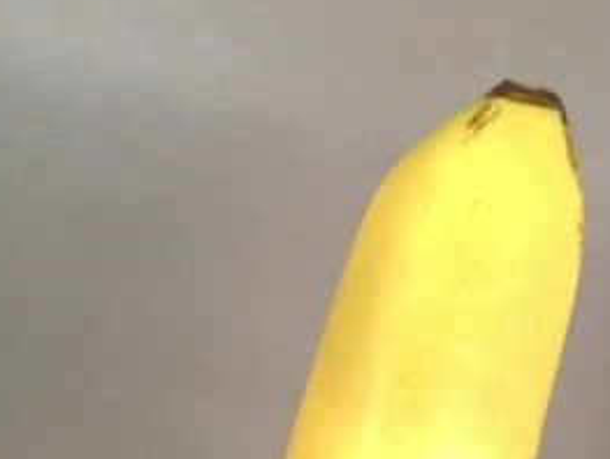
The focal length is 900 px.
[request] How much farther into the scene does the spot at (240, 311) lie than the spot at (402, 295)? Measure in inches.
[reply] 10.0
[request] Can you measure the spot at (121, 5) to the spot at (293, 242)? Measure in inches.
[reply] 4.5
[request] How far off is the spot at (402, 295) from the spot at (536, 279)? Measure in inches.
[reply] 0.8
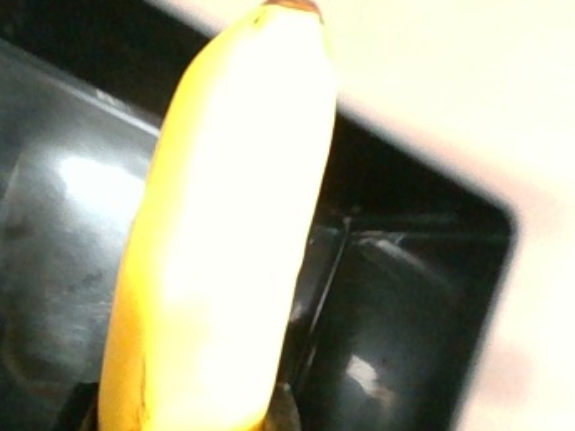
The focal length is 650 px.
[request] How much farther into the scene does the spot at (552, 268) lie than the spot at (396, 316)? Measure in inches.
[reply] 4.8
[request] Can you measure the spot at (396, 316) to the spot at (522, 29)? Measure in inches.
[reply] 8.3
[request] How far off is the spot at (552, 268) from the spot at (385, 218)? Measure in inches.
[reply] 6.2
